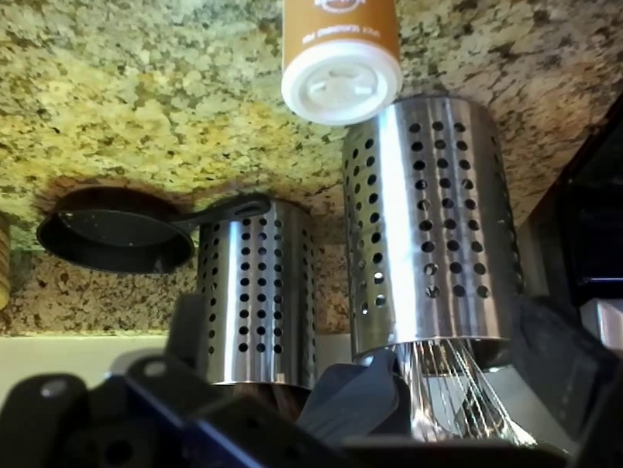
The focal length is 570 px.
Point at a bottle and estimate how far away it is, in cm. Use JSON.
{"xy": [341, 68], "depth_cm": 23.0}
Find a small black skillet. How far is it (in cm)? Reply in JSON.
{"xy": [114, 229], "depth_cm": 60.5}
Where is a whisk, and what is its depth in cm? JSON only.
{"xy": [458, 410], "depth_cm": 44.3}
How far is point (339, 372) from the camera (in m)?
0.38
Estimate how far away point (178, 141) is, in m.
0.47
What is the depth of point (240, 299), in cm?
51.5
